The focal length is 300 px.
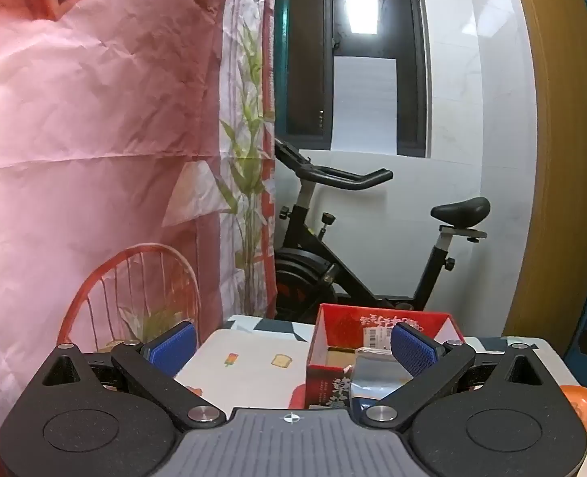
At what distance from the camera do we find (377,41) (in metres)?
1.348

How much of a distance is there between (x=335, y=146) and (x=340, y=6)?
880 millimetres

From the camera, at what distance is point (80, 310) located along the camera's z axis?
0.328m

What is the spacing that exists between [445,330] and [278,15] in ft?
6.161

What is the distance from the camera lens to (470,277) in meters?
1.313

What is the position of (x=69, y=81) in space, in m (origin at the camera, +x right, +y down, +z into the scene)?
(-0.280, -0.203, 0.262)

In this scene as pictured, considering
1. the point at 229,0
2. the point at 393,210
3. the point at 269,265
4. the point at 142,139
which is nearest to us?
the point at 142,139

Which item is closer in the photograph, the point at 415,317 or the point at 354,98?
the point at 415,317

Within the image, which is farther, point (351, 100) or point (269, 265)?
point (351, 100)

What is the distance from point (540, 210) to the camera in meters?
0.687

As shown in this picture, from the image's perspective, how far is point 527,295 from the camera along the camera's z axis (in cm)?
74.4

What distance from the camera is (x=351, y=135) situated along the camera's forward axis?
1492mm

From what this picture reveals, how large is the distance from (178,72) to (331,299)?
1.036 m

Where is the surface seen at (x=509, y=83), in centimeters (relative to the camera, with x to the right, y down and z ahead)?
(83.8, -62.1, 83.5)

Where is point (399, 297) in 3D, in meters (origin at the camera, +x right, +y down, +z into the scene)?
(0.456, 0.249, 1.224)

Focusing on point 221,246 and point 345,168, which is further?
point 345,168

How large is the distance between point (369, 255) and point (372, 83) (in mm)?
908

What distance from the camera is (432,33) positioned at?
3.682 ft

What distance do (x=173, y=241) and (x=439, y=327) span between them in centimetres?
61.5

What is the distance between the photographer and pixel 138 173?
434 mm

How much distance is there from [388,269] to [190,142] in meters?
1.162

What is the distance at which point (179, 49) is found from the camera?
0.468 metres

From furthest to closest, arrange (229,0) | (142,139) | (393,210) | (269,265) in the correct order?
(393,210)
(269,265)
(229,0)
(142,139)
